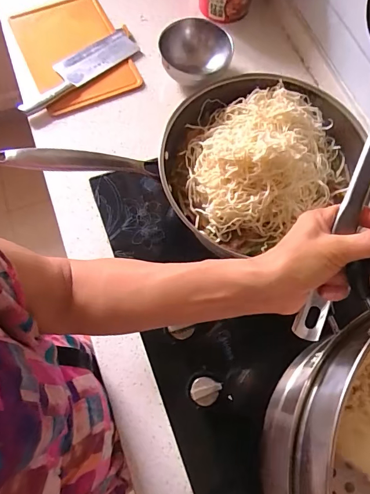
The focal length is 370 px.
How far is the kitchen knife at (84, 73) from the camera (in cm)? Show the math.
Opposite edges: (18, 106), (133, 38)
Actual span across the line of sight ≈ 27.2 cm
Apparent span = sqrt((133 - 18)^2 + (106 - 38)^2) = 134 px
Distance = focal length * actual span / apparent span = 370 * 27.2 / 134 = 75.1 cm
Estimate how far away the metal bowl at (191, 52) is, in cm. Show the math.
Opposite edges: (158, 50), (233, 50)
Actual span across the line of sight ≈ 14.9 cm
Apparent span = 233 - 158 = 75 px
Distance = focal length * actual span / apparent span = 370 * 14.9 / 75 = 73.5 cm
